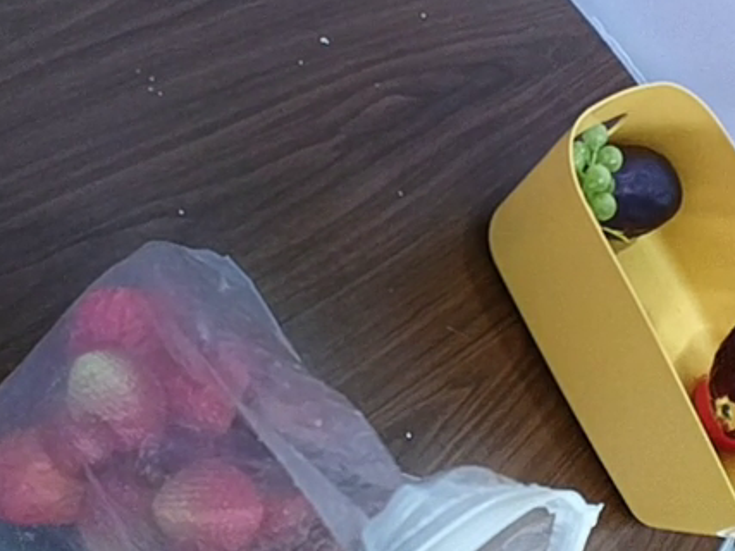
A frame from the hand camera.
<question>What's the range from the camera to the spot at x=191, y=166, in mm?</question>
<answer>It's roughly 345 mm from the lens.</answer>
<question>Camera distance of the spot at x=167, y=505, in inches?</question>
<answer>The spot at x=167, y=505 sits about 9.0 in away.</answer>
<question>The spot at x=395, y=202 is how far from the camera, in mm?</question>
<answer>Depth: 392 mm.</answer>
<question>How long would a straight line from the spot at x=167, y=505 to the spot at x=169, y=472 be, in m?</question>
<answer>About 0.015 m apart.</answer>
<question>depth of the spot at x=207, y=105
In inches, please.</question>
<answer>Maybe 14.3 in.</answer>
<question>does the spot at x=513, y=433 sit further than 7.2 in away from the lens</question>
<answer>yes</answer>
